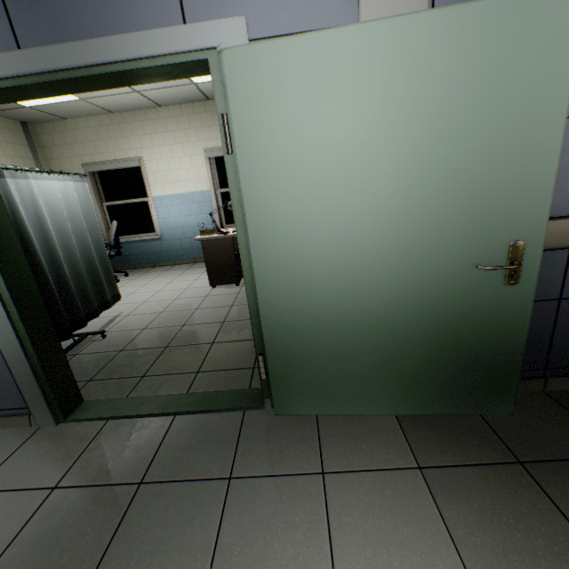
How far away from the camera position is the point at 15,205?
8.45ft

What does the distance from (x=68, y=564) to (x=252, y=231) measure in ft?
5.59

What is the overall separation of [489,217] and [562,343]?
112 centimetres

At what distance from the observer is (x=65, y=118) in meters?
5.87

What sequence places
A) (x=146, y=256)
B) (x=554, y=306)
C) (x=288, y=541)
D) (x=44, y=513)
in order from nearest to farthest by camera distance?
(x=288, y=541), (x=44, y=513), (x=554, y=306), (x=146, y=256)

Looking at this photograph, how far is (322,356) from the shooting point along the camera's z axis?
5.60 ft

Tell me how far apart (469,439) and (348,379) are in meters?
0.73

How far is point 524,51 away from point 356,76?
0.66 m

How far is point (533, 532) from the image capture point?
3.83 ft

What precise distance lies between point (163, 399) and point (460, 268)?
218 centimetres

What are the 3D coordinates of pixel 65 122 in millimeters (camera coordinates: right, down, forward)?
(-4592, -3400, 5961)

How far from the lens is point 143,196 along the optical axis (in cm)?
657

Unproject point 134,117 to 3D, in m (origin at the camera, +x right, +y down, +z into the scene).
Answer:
(-3.11, -3.46, 5.90)

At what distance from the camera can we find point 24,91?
4.83 feet

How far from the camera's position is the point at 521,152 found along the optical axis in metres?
1.25

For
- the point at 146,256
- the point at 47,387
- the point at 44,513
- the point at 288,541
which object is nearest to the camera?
the point at 288,541

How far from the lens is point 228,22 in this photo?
4.22ft

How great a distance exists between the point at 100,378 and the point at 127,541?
164cm

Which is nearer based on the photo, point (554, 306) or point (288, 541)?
point (288, 541)

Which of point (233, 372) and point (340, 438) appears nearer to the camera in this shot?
point (340, 438)

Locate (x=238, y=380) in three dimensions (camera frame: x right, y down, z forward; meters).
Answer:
(-0.37, 0.79, 2.33)

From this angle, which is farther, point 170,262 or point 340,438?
point 170,262

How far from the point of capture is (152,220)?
21.9ft
